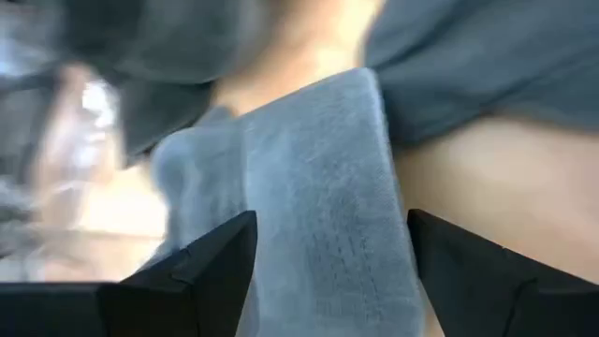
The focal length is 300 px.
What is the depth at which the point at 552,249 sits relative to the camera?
0.110 m

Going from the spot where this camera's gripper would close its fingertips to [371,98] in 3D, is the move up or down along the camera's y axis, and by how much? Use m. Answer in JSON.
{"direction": "up", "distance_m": 0.046}

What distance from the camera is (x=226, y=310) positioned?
0.076 m

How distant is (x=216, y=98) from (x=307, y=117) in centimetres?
16.5

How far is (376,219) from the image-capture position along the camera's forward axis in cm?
10.6

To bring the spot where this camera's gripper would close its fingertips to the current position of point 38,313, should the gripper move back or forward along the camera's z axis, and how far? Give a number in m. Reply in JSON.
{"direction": "back", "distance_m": 0.075}

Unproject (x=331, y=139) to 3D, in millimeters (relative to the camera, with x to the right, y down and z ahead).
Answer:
(12, -12, 120)

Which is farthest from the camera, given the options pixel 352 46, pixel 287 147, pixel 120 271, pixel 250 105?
pixel 120 271

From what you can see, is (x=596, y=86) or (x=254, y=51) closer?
(x=596, y=86)

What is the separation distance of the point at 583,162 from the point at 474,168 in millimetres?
35

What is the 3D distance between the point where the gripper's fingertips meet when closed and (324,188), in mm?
15

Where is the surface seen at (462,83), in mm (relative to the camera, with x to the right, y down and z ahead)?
(69, -37, 128)

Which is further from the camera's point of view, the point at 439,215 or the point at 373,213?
the point at 439,215

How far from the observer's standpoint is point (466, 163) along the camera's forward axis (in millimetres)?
133

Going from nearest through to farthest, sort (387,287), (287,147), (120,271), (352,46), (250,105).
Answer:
(387,287), (287,147), (352,46), (250,105), (120,271)

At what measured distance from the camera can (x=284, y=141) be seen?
13.6 cm

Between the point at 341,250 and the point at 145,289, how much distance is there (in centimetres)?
8.0

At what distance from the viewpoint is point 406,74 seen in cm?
14.0

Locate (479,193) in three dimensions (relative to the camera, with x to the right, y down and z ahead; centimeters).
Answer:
(7.7, 1.0, 12.8)

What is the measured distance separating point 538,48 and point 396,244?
0.095m

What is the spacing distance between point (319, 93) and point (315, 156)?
28mm

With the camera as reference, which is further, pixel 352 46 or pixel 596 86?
pixel 352 46

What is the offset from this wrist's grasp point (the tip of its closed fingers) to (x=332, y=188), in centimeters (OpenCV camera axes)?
(0.2, -1.1, 0.8)

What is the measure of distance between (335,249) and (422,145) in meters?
0.071

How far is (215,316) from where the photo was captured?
0.227 feet

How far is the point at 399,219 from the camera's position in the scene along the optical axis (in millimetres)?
101

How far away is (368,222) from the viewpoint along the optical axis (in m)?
0.107
